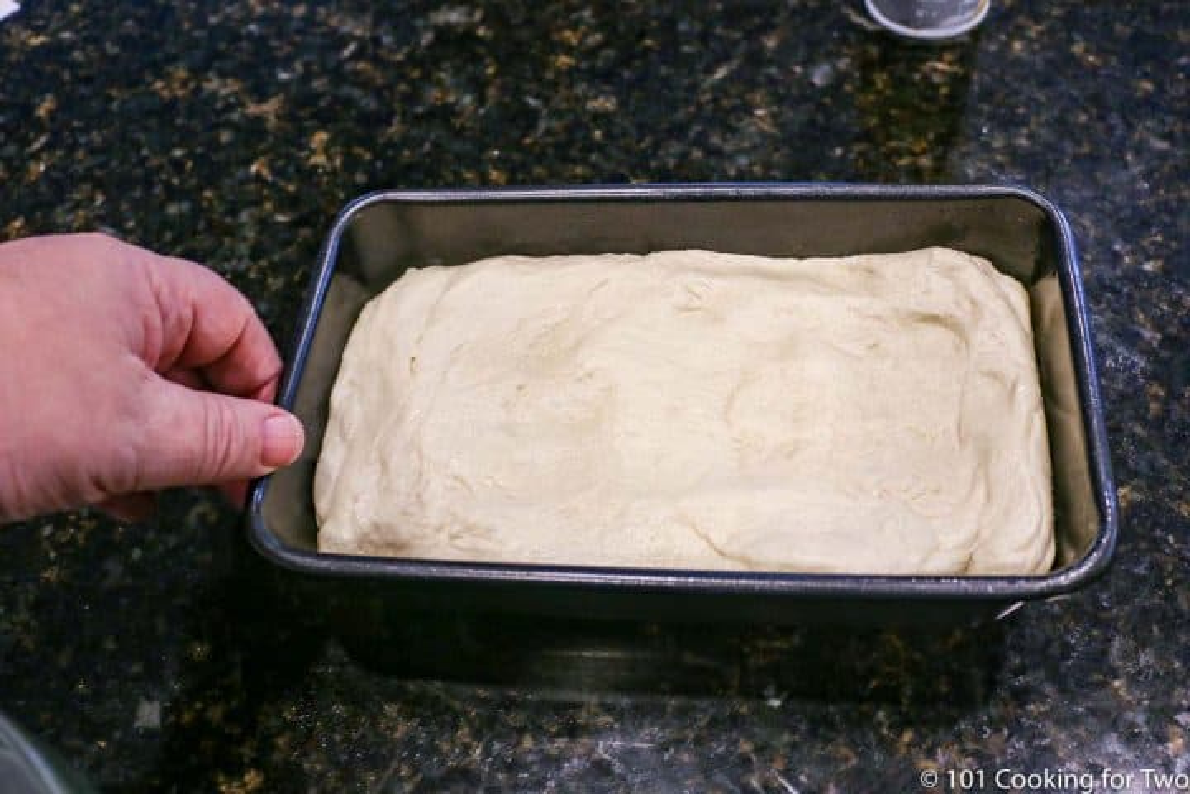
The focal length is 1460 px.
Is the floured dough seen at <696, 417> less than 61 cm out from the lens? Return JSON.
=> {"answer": true}
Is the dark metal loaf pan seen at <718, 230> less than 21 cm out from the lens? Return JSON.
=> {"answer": false}
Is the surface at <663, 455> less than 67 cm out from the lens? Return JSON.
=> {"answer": true}
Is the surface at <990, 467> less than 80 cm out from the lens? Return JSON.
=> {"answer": true}
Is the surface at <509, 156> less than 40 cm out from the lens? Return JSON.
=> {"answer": false}
